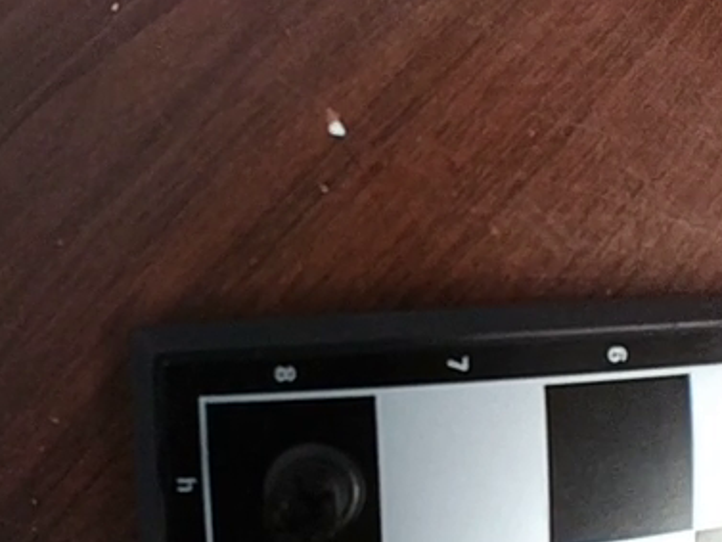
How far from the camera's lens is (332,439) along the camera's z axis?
114mm

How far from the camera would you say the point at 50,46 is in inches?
5.83

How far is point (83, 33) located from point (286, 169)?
0.067 meters

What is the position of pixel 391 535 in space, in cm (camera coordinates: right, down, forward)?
(0.6, 4.8, 11.1)

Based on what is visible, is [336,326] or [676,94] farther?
[676,94]

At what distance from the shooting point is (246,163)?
141 mm

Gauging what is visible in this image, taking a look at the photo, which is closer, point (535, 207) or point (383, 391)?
point (383, 391)

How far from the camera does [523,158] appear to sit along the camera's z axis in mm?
142

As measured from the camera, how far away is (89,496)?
0.417ft

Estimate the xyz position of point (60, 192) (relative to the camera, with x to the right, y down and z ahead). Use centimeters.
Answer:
(-7.0, -2.0, 14.0)

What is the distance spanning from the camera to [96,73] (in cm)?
14.6

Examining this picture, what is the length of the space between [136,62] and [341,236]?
0.067 meters

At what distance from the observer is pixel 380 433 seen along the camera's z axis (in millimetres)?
114

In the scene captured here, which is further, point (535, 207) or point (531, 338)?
point (535, 207)

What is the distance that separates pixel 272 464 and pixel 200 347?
2.6 cm

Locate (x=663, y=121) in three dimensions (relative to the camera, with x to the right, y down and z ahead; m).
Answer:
(0.074, -0.037, 0.144)

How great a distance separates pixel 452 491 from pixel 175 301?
7.0 cm

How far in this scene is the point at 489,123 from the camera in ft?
0.469

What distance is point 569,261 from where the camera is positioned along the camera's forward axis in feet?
0.450

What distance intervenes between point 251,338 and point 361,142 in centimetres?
5.2

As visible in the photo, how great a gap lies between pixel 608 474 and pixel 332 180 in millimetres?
83
